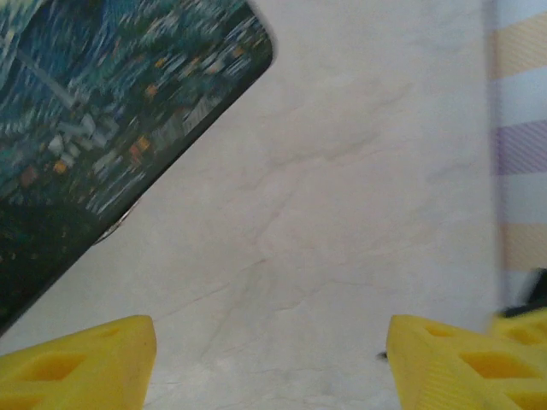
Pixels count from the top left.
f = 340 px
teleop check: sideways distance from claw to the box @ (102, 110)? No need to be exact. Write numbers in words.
Left six centimetres
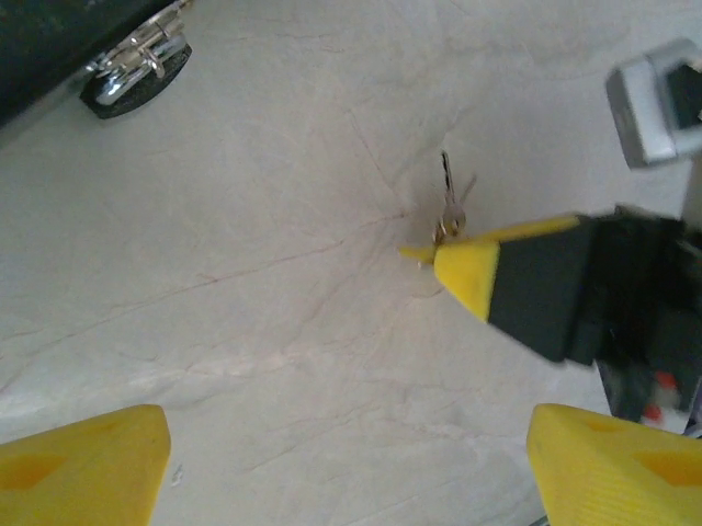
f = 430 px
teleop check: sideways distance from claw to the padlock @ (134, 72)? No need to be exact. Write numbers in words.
Left five centimetres
